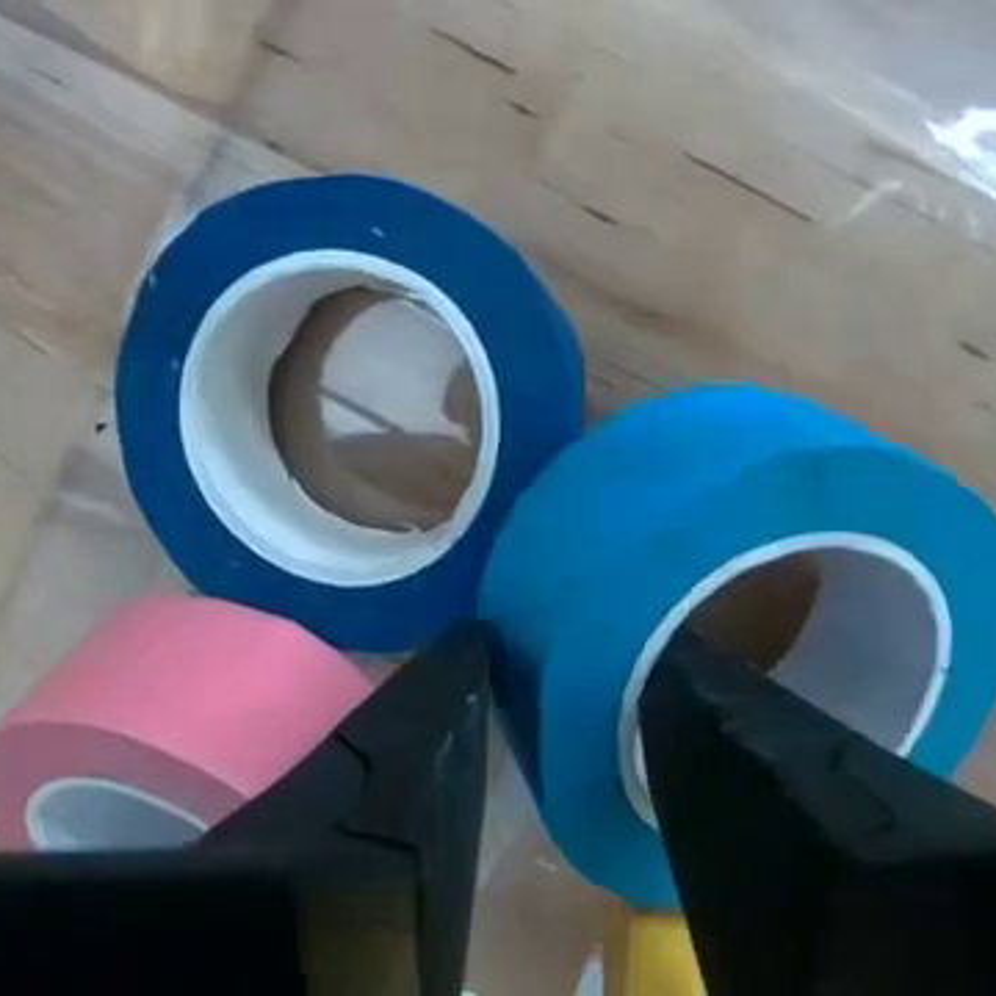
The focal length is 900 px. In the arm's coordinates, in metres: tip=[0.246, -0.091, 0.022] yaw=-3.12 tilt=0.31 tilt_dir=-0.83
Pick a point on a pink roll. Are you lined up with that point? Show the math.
Pink roll: pixel (153, 723)
Where the gripper would land: (575, 654)
Offset right in the image ≈ -0.047 m
Offset up in the image ≈ -0.006 m
Image right, in the arm's axes = (cos(yaw), sin(yaw)) = (cos(-3.12), sin(-3.12)) = (-1.000, -0.022)
Image up, in the arm's axes = (-sin(yaw), cos(yaw)) = (0.022, -1.000)
Move = offset right · image right + offset up · image up = -0.047 · (-1.000, -0.022) + (-0.006) · (0.022, -1.000) = (0.047, 0.007) m
Target = tip + move = (0.246, -0.091) + (0.047, 0.007) = (0.293, -0.084) m
Distance to move = √(0.047² + 0.007²) = 0.048 m
Lined up (within 0.02 m)? 0.048 ≥ 0.02, so no
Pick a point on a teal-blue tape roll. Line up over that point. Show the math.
Teal-blue tape roll: pixel (748, 527)
Where the gripper would land: (575, 654)
Offset right in the image ≈ 0.018 m
Offset up in the image ≈ 0.019 m
Image right, in the arm's axes = (cos(yaw), sin(yaw)) = (cos(-3.12), sin(-3.12)) = (-1.000, -0.022)
Image up, in the arm's axes = (-sin(yaw), cos(yaw)) = (0.022, -1.000)
Move = offset right · image right + offset up · image up = 0.018 · (-1.000, -0.022) + 0.019 · (0.022, -1.000) = (-0.018, -0.019) m
Target = tip + move = (0.246, -0.091) + (-0.018, -0.019) = (0.228, -0.110) m
Distance to move = √((-0.018)² + (-0.019)²) = 0.026 m
Lined up already (within 0.02 m)? 0.026 ≥ 0.02, so no
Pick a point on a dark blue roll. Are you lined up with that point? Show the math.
Dark blue roll: pixel (347, 416)
Where the gripper would land: (575, 654)
Offset right in the image ≈ -0.039 m
Offset up in the image ≈ 0.028 m
Image right, in the arm's axes = (cos(yaw), sin(yaw)) = (cos(-3.12), sin(-3.12)) = (-1.000, -0.022)
Image up, in the arm's axes = (-sin(yaw), cos(yaw)) = (0.022, -1.000)
Move = offset right · image right + offset up · image up = -0.039 · (-1.000, -0.022) + 0.028 · (0.022, -1.000) = (0.040, -0.027) m
Target = tip + move = (0.246, -0.091) + (0.040, -0.027) = (0.286, -0.118) m
Distance to move = √(0.040² + (-0.027)²) = 0.048 m
Lined up (within 0.02 m)? 0.048 ≥ 0.02, so no
